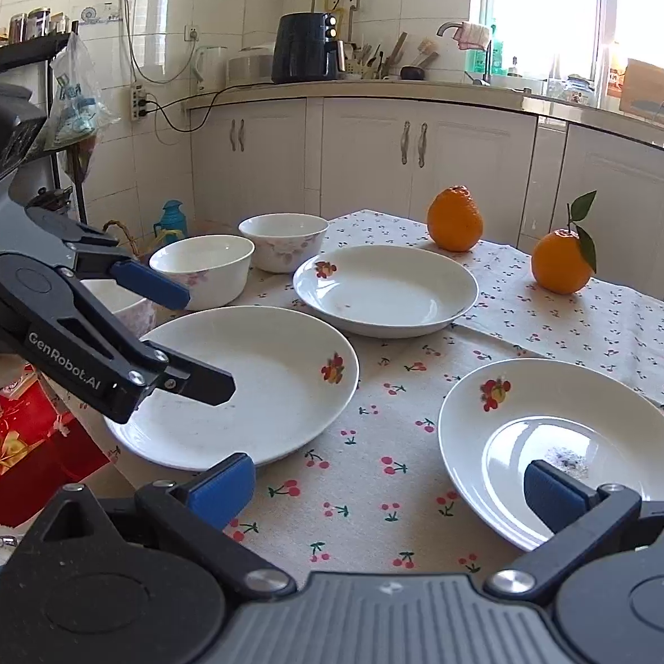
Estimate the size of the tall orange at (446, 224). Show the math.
Real size: about 8.0 cm
Opposite edges: (428, 234), (478, 209)
Size in the image = sqrt((478 - 428)^2 + (234 - 209)^2) = 56 px
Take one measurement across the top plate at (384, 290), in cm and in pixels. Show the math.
Real size: about 17.8 cm
Opposite edges: (294, 285), (476, 298)
Size in the image = sqrt((476 - 294)^2 + (298 - 285)^2) = 182 px
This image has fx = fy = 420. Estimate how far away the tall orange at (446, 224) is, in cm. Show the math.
Distance from the camera = focal length * real size / size in the image = 420 * 8.0 / 56 = 60.0 cm
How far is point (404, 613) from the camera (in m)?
0.050
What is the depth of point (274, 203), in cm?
161.9
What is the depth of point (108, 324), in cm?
14.2
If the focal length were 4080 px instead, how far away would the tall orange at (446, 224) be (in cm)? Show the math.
Distance from the camera = focal length * real size / size in the image = 4080 * 8.0 / 56 = 582.9 cm
